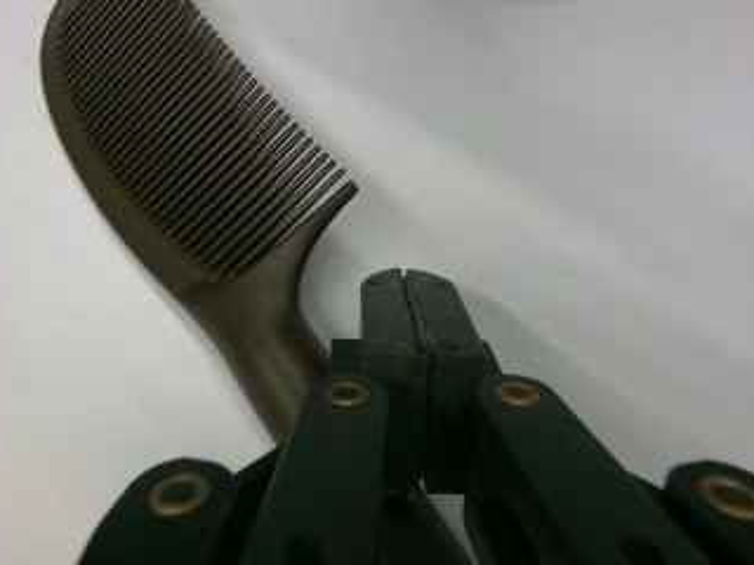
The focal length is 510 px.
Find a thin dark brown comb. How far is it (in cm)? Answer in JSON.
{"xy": [222, 175], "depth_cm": 10.0}
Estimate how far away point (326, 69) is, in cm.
13.6
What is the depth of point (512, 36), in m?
0.13
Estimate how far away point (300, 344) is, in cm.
9.0
